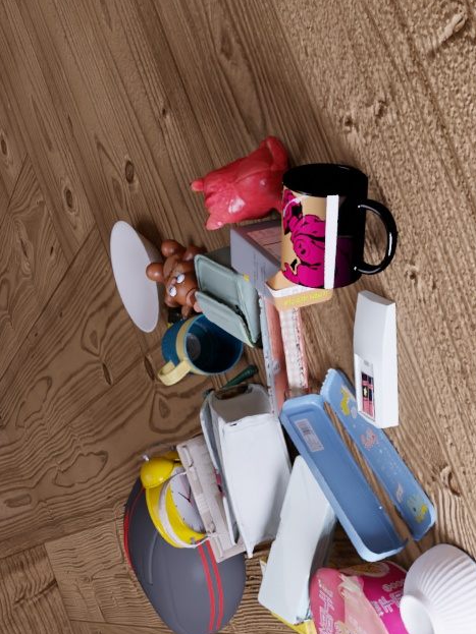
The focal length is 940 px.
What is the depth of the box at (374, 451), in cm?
100.7
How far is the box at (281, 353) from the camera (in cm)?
109.5
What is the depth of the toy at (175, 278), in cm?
126.0
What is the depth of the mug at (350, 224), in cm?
90.4
